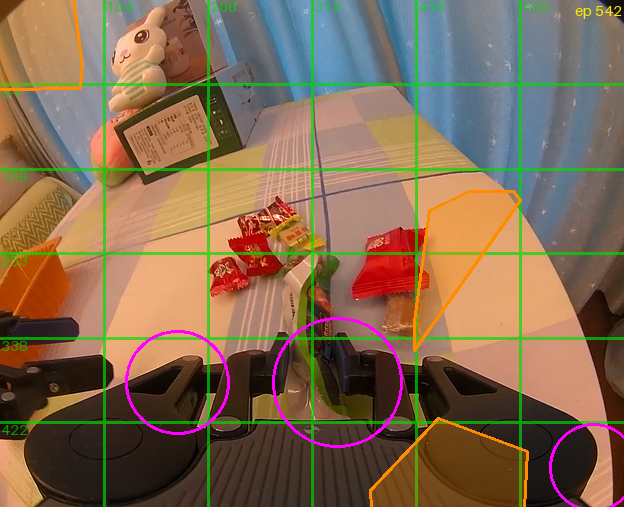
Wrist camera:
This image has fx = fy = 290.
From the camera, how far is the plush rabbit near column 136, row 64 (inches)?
12.6 in

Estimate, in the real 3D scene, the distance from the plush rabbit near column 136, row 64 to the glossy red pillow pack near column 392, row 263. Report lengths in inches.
19.4 in

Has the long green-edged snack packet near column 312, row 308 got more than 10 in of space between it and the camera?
nope

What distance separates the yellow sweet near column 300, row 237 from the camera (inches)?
9.2 in

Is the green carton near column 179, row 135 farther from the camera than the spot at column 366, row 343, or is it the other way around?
the green carton near column 179, row 135

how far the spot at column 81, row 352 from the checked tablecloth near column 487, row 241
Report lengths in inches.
15.4 in

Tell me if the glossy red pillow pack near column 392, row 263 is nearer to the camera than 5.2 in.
nope

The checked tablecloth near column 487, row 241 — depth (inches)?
7.7 in

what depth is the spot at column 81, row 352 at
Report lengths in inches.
8.8 in

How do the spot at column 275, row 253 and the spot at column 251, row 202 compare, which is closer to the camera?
the spot at column 275, row 253

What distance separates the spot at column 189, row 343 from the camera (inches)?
8.0 in

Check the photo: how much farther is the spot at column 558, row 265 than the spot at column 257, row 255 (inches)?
21.3 in

